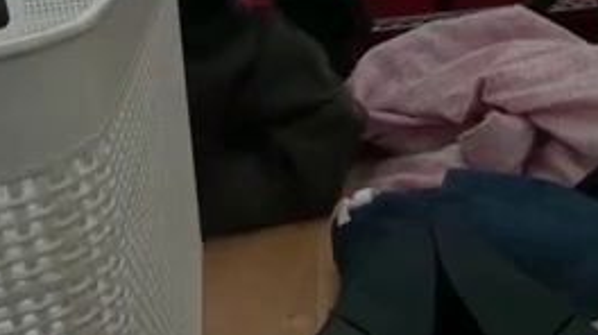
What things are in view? A light basket with holes, a pink cloth, a dark blue-green cloth and a dark, blackish fabric item are in view on a tan surface.
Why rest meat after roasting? Resting lets the juices settle so that less runs out when the meat is cut.
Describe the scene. A light grey or white basket with perforated sides stands on the left. To its right, a dark fabric item, a crumpled pink cloth and a dark blue-green cloth lie on or around a tan surface. The image is somewhat blurry, with some red visible at the top.
What depth does the camera see the point near (268, 114) at? about 0.527 meters
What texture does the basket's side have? A woven-looking lattice with small holes
